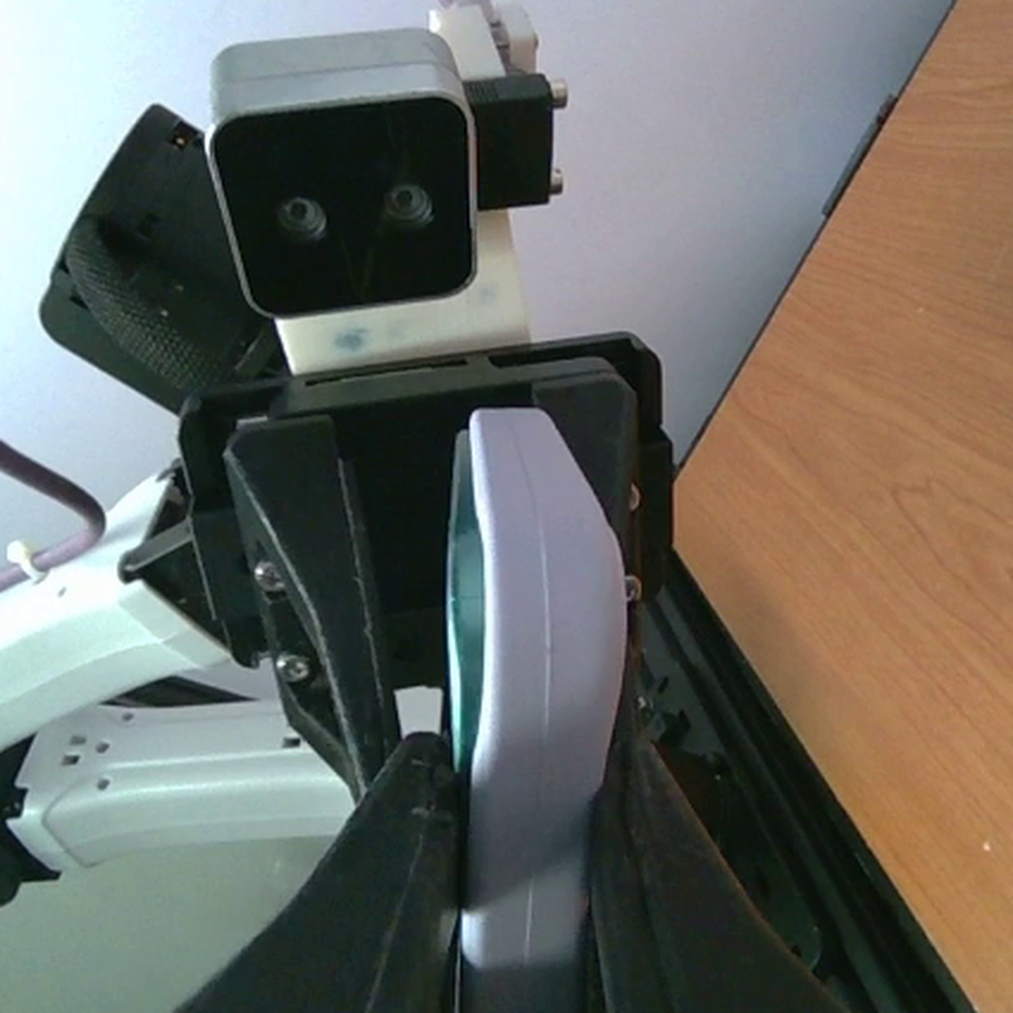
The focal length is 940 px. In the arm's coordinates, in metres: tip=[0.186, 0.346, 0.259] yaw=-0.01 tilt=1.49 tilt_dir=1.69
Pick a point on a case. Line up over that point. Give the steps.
Case: at (542, 673)
Going straight down, the gripper lands: right of the picture
Offset right in the picture ≈ 0.022 m, ignoring height (the point only appears left of the landing spot because of the viewpoint)
Offset up in the picture ≈ -0.009 m
Picture right, in the arm's axes = (cos(yaw), sin(yaw)) = (cos(-0.01), sin(-0.01)) = (1.000, -0.010)
Picture up, in the arm's axes = (-sin(yaw), cos(yaw)) = (0.010, 1.000)
Move = offset right * picture right + offset up * picture up = 0.022 * (1.000, -0.010) + (-0.009) * (0.010, 1.000) = (0.022, -0.009) m
New position = tip + move = (0.186, 0.346) + (0.022, -0.009) = (0.208, 0.337) m
Distance to move = sqrt(0.022^2 + (-0.009)^2) = 0.024 m
Lined up to begin with (within 0.02 m)? 0.024 >= 0.02, so no
